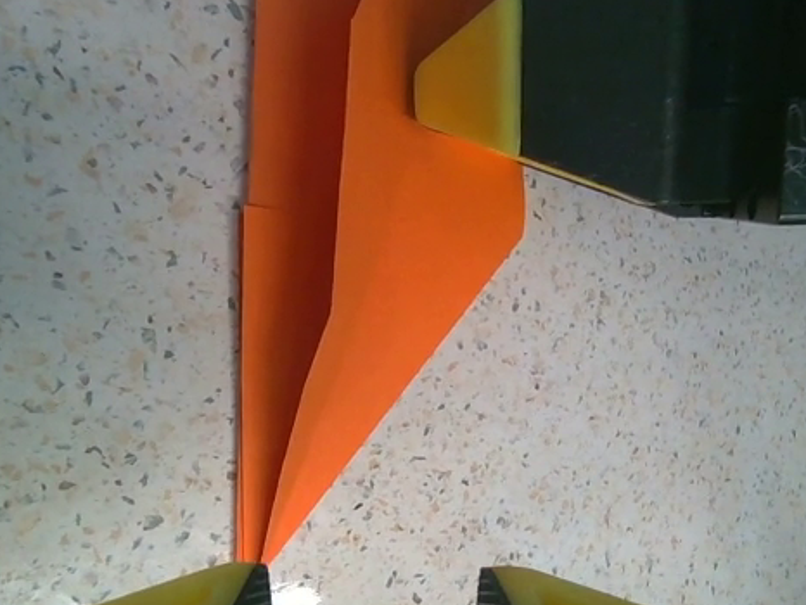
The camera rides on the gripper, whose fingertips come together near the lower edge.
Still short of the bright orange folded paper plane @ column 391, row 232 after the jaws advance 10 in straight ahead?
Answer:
No.
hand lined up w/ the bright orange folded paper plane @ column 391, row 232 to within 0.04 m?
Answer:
Yes.
